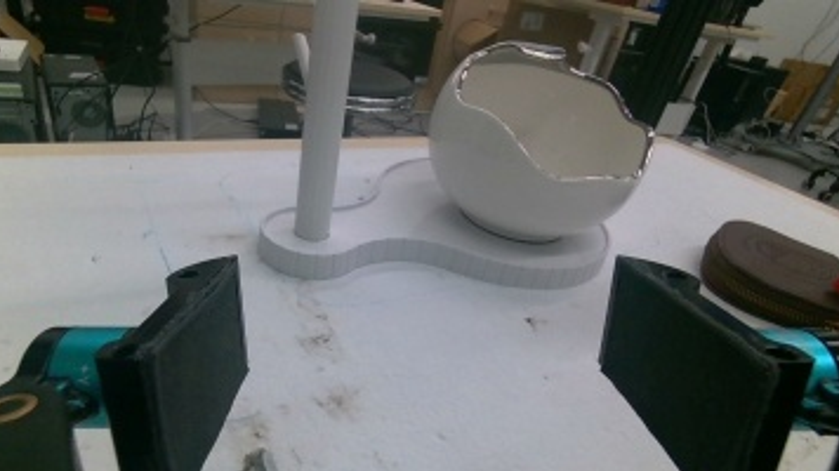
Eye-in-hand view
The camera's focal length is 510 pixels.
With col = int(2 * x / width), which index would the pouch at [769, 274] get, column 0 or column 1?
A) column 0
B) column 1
B
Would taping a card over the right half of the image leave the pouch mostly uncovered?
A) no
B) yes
A
